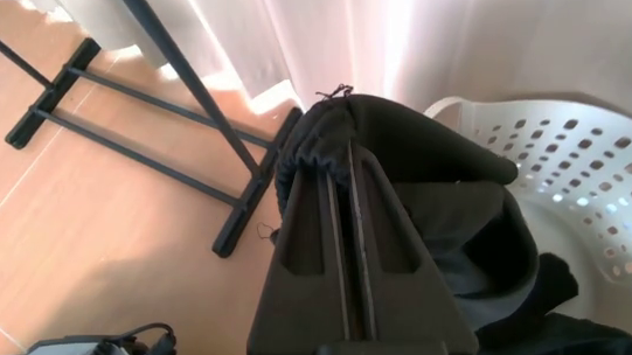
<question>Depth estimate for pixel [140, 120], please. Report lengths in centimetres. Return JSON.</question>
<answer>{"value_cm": 106.0}</answer>
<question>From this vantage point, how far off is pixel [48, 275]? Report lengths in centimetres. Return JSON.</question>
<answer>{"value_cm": 92.3}</answer>
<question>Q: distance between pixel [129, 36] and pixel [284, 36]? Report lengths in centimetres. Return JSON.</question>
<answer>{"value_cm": 65.5}</answer>
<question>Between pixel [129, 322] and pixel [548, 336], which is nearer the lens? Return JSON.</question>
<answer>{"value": "pixel [548, 336]"}</answer>
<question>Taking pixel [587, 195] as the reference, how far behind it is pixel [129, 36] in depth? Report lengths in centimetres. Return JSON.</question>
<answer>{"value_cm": 43.9}</answer>
